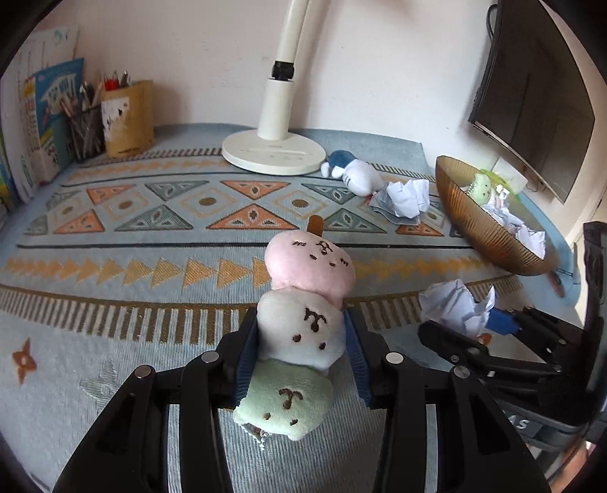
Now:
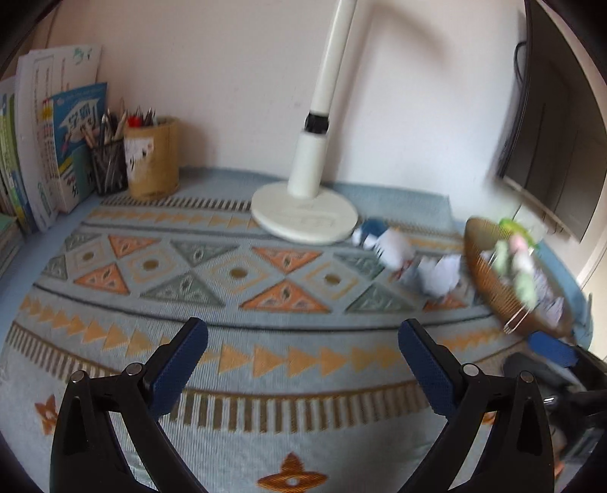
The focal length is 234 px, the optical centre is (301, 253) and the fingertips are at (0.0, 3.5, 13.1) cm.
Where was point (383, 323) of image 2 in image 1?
[353, 241]
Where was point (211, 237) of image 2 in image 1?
[183, 176]
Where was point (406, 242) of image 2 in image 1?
[374, 171]
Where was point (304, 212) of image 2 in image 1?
[272, 150]
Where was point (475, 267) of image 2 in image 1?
[448, 198]
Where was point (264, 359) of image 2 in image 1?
[229, 271]
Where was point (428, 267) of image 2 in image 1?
[396, 187]
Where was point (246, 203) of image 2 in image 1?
[217, 149]
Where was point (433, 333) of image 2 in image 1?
[407, 253]
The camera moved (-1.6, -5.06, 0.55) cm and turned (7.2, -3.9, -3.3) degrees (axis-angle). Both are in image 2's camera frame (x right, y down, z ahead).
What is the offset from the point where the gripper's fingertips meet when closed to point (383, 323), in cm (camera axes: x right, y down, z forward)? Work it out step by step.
Same point in image 1: (353, 241)
Lens distortion: too large to triangulate
Estimated depth ≈ 21.6 cm
Right of the camera ≈ 8.3 cm
Down from the camera ≈ 7.0 cm
From the fingertips = (right, down, depth) - fingertips = (8.3, 7.0, 21.6) - (0.0, 3.5, 13.1) = (8.3, 3.5, 8.5) cm
Between the fingers? no
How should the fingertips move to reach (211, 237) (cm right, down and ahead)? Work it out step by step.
Same point in image 1: (183, 176)
Lens distortion: too large to triangulate
Estimated depth ≈ 27.0 cm
Right of the camera ≈ -10.9 cm
Down from the camera ≈ -2.0 cm
From the fingertips = (right, down, depth) - fingertips = (-10.9, -2.0, 27.0) - (0.0, 3.5, 13.1) = (-10.9, -5.5, 13.9) cm
Between the fingers? no
